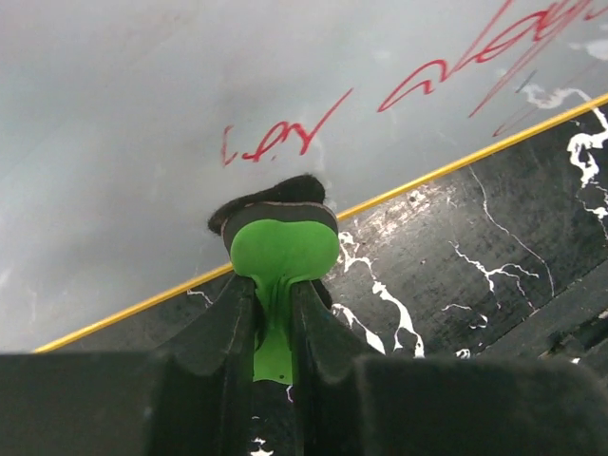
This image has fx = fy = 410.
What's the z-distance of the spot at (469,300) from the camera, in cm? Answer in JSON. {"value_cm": 19.6}
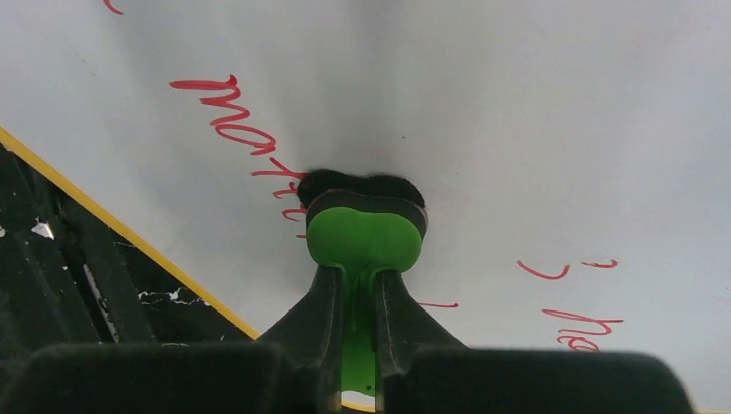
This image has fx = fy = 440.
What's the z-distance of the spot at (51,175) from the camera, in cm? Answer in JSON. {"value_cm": 15.4}
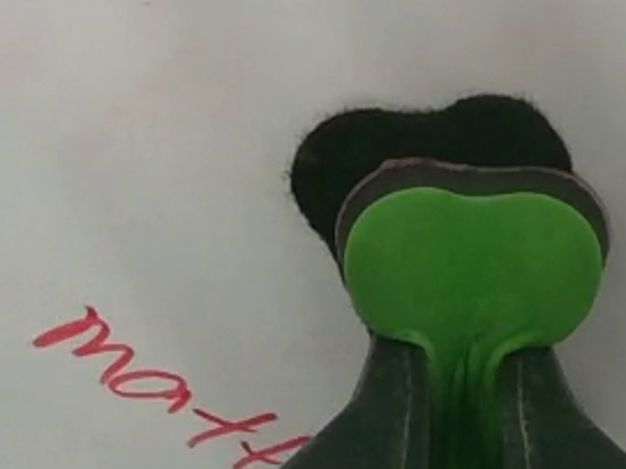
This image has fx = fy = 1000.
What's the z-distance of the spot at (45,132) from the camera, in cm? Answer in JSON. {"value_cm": 17.0}
